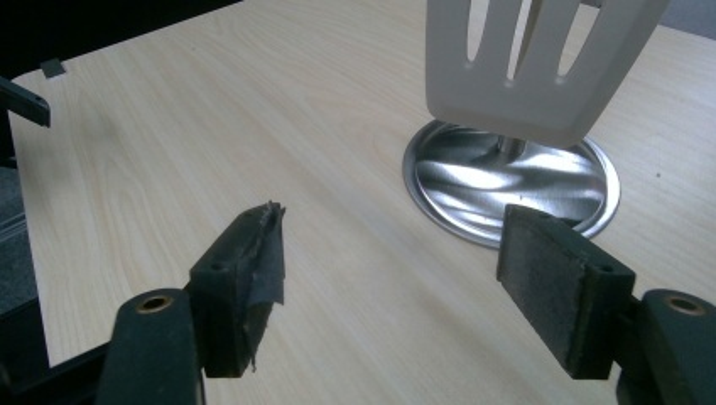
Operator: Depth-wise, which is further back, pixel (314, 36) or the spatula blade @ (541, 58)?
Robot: pixel (314, 36)
